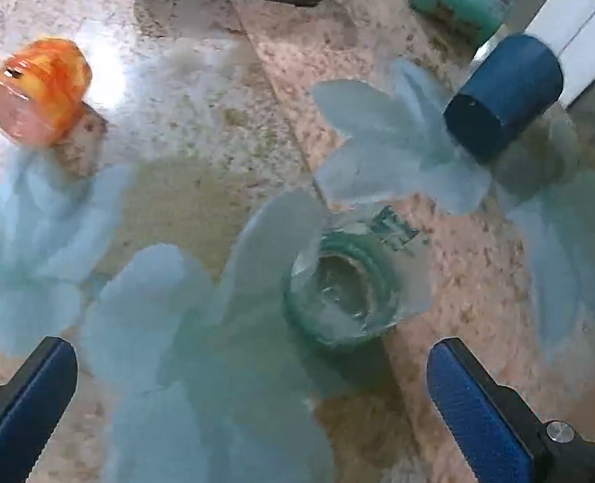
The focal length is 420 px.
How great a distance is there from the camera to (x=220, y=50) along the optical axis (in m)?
0.31

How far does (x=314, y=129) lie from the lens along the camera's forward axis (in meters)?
0.30

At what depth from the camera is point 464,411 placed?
0.09 meters

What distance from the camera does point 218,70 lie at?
30.0 cm

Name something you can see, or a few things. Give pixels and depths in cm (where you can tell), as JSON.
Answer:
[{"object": "clear cup", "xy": [346, 291]}, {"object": "granite desk", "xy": [186, 124], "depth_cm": 27.8}]

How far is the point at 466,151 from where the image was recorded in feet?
1.06

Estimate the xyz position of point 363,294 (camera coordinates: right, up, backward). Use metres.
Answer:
(0.042, -0.034, -0.264)

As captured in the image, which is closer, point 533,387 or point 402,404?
point 402,404

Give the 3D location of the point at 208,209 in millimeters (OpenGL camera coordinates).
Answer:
(-57, 20, -261)

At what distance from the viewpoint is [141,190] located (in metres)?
0.26

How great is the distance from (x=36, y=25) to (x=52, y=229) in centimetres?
20.6

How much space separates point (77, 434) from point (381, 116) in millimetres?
308

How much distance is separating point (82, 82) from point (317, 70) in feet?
0.60

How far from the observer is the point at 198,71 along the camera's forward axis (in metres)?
0.30

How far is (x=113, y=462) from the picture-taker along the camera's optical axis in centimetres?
19.9

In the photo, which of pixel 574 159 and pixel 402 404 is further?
pixel 574 159

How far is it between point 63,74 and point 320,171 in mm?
184

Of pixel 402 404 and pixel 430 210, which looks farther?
pixel 430 210
